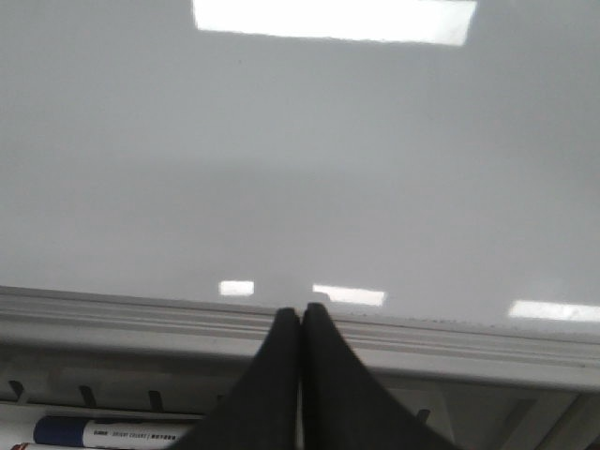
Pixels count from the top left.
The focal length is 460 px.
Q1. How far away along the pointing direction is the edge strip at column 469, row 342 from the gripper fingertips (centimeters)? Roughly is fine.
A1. 4 cm

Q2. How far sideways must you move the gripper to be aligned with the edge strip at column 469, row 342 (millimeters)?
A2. 60 mm right

